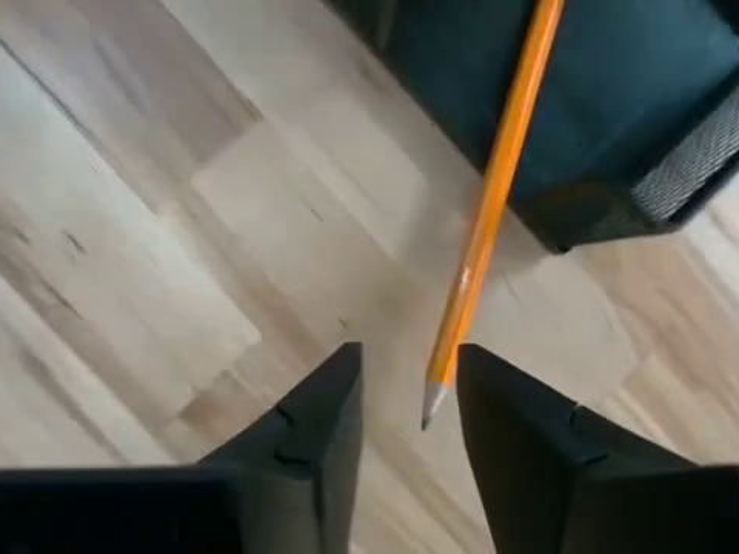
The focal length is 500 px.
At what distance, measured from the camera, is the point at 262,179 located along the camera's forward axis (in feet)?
0.493

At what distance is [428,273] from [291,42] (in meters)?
0.082

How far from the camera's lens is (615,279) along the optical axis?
6.25 inches

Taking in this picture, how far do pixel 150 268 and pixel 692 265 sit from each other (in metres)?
0.170

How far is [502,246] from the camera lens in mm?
156

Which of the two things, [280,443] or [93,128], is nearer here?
[280,443]

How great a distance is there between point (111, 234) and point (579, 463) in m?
0.138

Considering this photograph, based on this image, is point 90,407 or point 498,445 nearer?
point 498,445

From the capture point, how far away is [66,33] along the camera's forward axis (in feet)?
0.480

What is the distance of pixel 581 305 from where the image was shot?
0.517 ft

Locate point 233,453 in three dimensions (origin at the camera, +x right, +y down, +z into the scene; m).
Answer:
(-0.017, 0.022, 0.061)

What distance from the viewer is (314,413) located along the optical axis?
0.235 feet

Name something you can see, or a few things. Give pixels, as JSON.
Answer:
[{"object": "orange pencil", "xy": [491, 217]}]

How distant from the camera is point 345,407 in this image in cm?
7.6

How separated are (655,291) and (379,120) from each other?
0.104 meters

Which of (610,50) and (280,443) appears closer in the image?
(280,443)

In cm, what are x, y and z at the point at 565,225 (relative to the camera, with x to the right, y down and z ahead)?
(5.6, -1.5, 14.2)

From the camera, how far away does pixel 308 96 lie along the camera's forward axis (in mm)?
152
